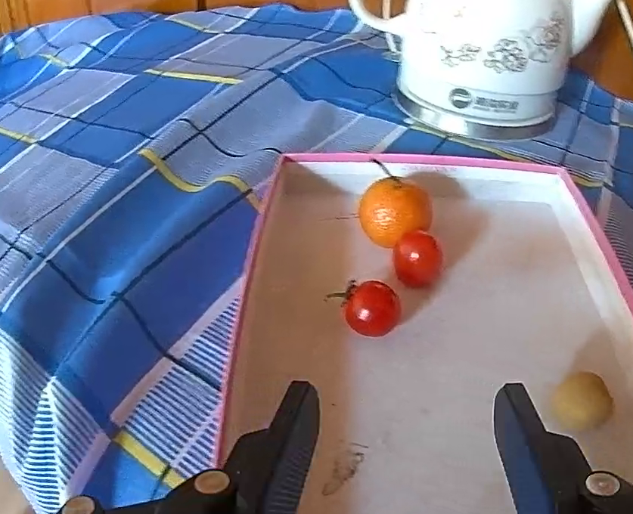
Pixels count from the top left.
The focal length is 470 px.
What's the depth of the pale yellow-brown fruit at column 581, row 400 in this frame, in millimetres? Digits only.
159

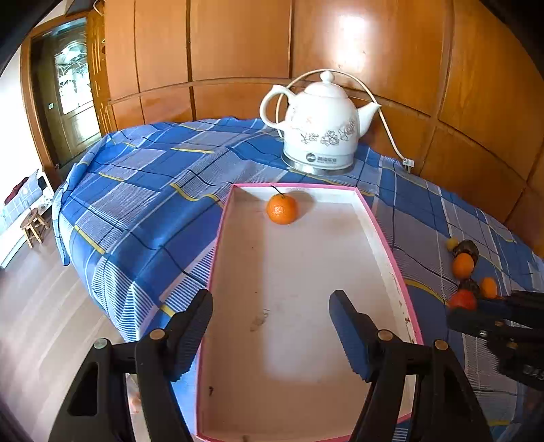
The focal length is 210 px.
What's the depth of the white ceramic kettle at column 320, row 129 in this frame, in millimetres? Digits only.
315

